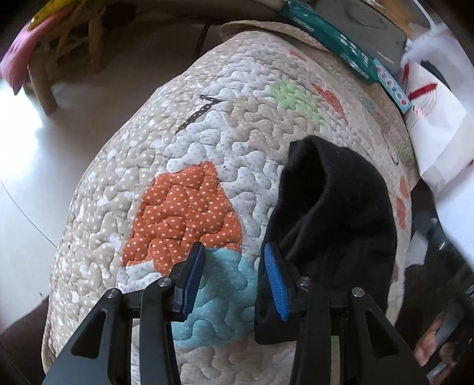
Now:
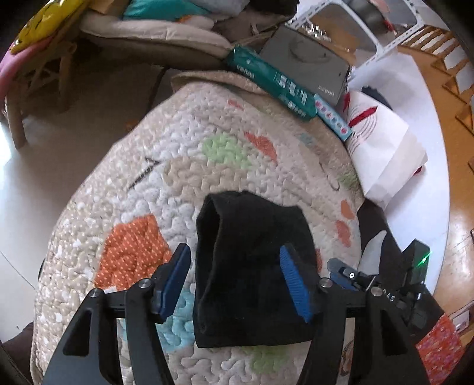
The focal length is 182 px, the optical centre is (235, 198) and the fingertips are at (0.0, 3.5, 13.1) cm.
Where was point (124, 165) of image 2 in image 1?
[172, 104]
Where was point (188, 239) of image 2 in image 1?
[258, 198]
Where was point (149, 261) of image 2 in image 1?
[204, 226]
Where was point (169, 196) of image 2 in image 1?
[234, 140]
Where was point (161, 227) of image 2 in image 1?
[222, 178]
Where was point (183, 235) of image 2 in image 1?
[252, 192]
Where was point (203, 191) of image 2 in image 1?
[276, 139]
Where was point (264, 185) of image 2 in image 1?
[337, 143]
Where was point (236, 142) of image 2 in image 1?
[304, 91]
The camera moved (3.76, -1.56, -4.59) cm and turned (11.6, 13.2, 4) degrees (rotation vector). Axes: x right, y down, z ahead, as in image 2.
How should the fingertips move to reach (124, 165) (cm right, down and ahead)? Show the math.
In image 1: (172, 104)
Lens distortion: too large to triangulate
Depth ≈ 20.8 cm
Right of the camera ≈ -14.8 cm
Down from the camera ≈ -4.5 cm
Offset = (right, down, depth) − fingertips = (-14.8, -4.5, 20.8) − (0.0, 3.5, 13.1) = (-14.8, -8.0, 7.7) cm
Is that point where the fingertips would close? no
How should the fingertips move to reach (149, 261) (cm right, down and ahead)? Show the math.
In image 1: (204, 226)
Lens distortion: too large to triangulate
Depth ≈ 16.0 cm
Right of the camera ≈ -8.6 cm
Down from the camera ≈ 6.3 cm
Offset = (right, down, depth) − fingertips = (-8.6, 6.3, 16.0) − (0.0, 3.5, 13.1) = (-8.6, 2.8, 2.9) cm
Is that point where the fingertips would close? no
